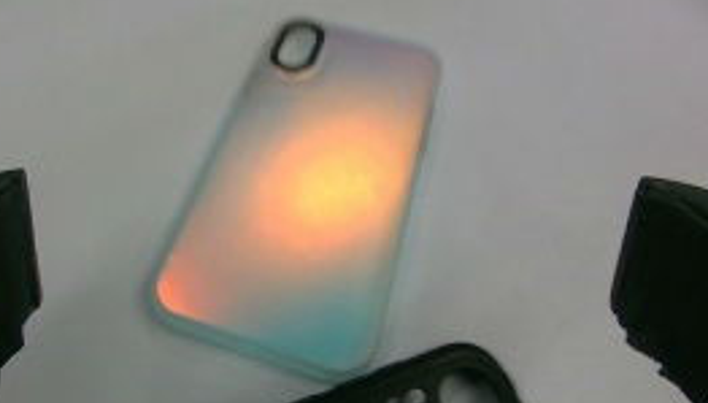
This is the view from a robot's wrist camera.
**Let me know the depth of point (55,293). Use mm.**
Approximately 184 mm.

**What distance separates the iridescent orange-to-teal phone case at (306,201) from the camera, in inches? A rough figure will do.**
Approximately 9 in.

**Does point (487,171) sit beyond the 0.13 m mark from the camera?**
Yes.

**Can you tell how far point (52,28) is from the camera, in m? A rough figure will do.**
Approximately 0.24 m.

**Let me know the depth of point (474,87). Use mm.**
Approximately 258 mm.

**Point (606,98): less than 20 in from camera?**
Yes.

